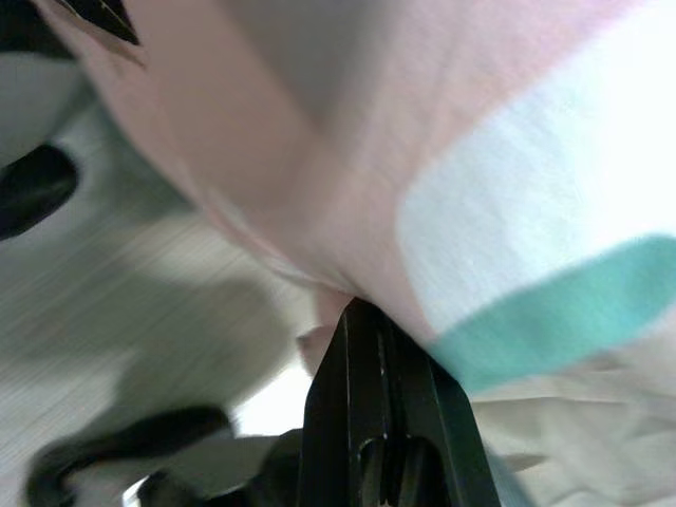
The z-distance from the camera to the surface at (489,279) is 6 cm.
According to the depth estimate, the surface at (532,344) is 7 cm from the camera.
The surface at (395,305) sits 7 cm from the camera.
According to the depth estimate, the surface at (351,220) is 7 cm from the camera.
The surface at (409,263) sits 6 cm from the camera.
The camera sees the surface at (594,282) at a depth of 6 cm.
